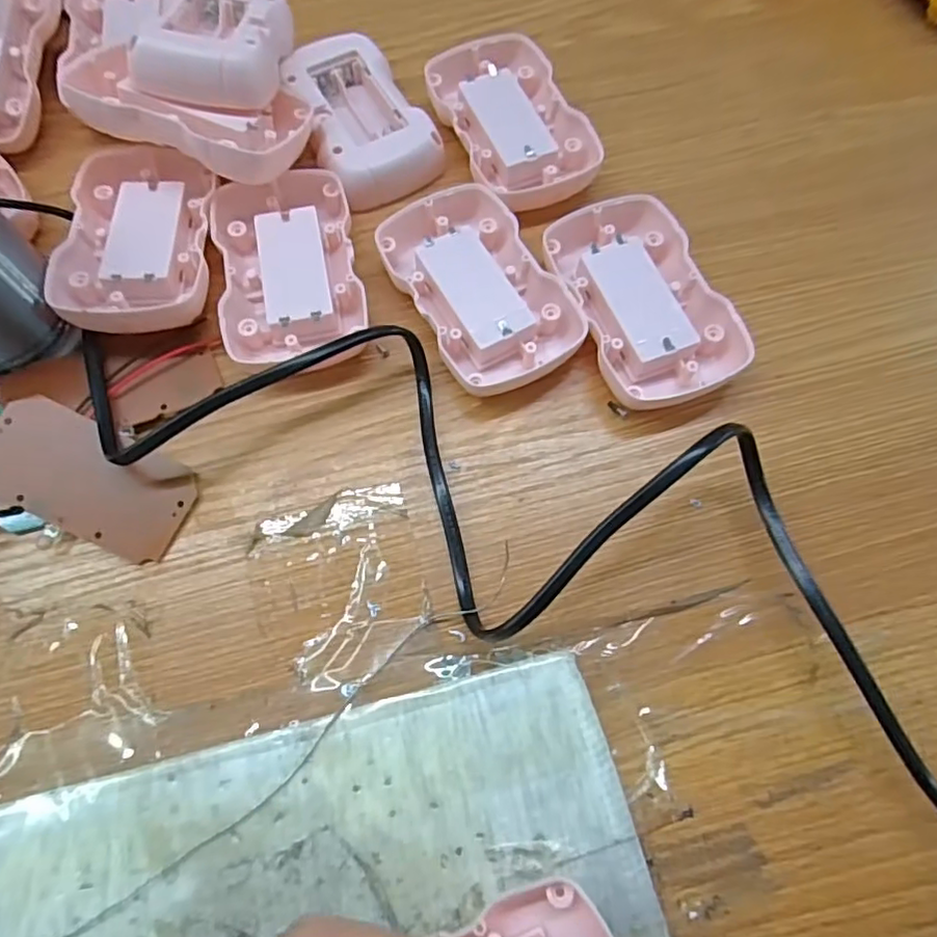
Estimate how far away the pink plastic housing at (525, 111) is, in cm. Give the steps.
Opposite edges: (467, 41), (562, 200)
Actual span ~ 8.3 cm
Span in pixels = sqrt((562 - 467)**2 + (200 - 41)**2) = 185 px
Focal length ~ 620 px
Depth = focal length * actual span / span in pixels = 620 * 8.3 / 185 = 27.8 cm
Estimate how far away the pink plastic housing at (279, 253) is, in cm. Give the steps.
Opposite edges: (234, 182), (269, 365)
Actual span ~ 7.5 cm
Span in pixels = sqrt((269 - 234)**2 + (365 - 182)**2) = 186 px
Depth = focal length * actual span / span in pixels = 620 * 7.5 / 186 = 25.0 cm
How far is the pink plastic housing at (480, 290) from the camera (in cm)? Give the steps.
Opposite edges: (420, 198), (540, 378)
Actual span ~ 8.6 cm
Span in pixels = sqrt((540 - 420)**2 + (378 - 198)**2) = 216 px
Depth = focal length * actual span / span in pixels = 620 * 8.6 / 216 = 24.7 cm
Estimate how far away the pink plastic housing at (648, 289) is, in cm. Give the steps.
Opposite edges: (599, 201), (698, 397)
Actual span ~ 8.7 cm
Span in pixels = sqrt((698 - 599)**2 + (397 - 201)**2) = 220 px
Depth = focal length * actual span / span in pixels = 620 * 8.7 / 220 = 24.5 cm
